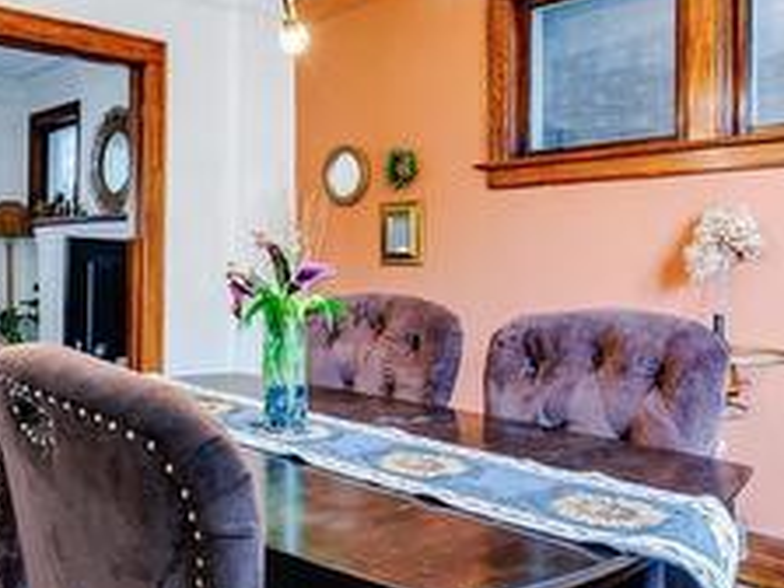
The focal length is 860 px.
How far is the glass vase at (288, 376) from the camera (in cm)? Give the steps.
Endpoints: (285, 323), (287, 430)
Physical size ~ 24.0 cm
Size in pixels = sqrt((287 - 285)**2 + (430 - 323)**2) = 107 px
Depth = focal length * physical size / size in pixels = 860 * 24.0 / 107 = 192.9 cm
